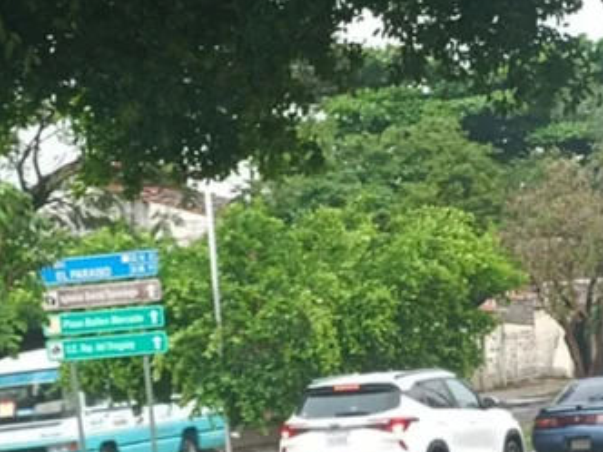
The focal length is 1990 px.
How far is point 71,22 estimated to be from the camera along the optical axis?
1075 cm

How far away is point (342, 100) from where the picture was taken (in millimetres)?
52315

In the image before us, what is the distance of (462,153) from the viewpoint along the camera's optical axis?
50752mm

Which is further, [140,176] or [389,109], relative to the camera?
[389,109]

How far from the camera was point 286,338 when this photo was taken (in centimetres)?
2909

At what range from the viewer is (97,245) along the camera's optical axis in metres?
30.3

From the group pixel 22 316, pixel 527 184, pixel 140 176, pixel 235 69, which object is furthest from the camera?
pixel 527 184

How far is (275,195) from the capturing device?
157 ft

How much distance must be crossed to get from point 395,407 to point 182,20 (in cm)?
1372

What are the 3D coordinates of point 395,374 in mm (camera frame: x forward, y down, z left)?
(25029, 1880, -1181)

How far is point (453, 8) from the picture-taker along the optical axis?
11.7m

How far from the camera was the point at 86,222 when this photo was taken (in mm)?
41805

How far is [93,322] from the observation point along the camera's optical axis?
26906 mm

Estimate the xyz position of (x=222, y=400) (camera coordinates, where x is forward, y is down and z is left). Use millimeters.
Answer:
(29500, 2593, 1175)

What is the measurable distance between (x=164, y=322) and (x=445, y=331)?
22.3 ft

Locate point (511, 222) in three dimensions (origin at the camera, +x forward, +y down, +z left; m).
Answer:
(49.01, -0.09, -5.18)

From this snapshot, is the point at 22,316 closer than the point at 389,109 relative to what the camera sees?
Yes

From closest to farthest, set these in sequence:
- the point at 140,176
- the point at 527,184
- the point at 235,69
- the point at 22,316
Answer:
the point at 235,69 → the point at 140,176 → the point at 22,316 → the point at 527,184

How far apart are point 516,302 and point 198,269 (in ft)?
119

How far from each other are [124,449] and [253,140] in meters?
20.9

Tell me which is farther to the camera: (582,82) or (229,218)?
(229,218)

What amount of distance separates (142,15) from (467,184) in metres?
40.0

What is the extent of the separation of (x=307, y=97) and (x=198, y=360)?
56.0ft
